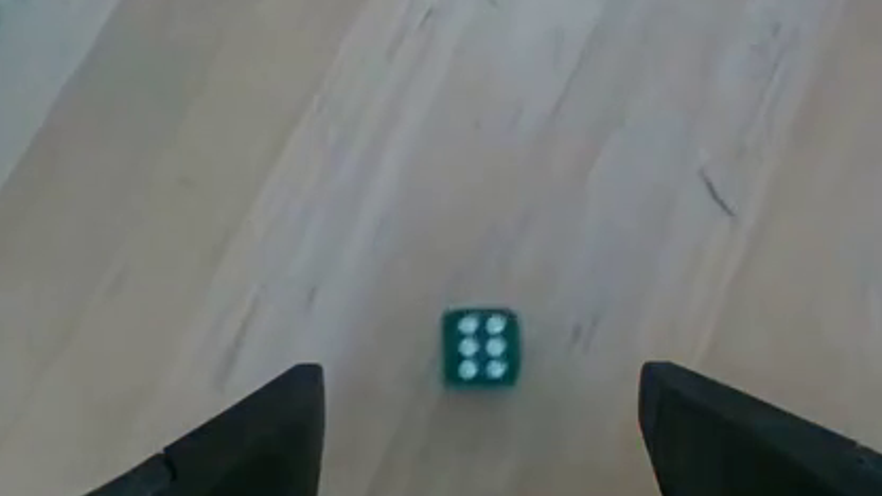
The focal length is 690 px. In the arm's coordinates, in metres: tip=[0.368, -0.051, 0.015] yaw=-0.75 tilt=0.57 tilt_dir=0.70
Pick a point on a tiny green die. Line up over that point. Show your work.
Tiny green die: pixel (480, 344)
Going straight down, the gripper lands at: (474, 388)
Error right in the picture ≈ 0.001 m
Error up in the picture ≈ 0.008 m
Picture right, in the arm's axes = (cos(yaw), sin(yaw)) = (cos(-0.75), sin(-0.75)) = (0.732, -0.682)
Picture up, in the arm's axes = (-sin(yaw), cos(yaw)) = (0.682, 0.732)
Move = error right · picture right + error up · picture up = 0.001 · (0.732, -0.682) + 0.008 · (0.682, 0.732) = (0.006, 0.005) m
Goal = tip + move = (0.368, -0.051) + (0.006, 0.005) = (0.374, -0.046) m
Distance to move = √(0.006² + 0.005²) = 0.008 m
Lined up to begin with (within 0.02 m)? 0.008 < 0.02, so yes
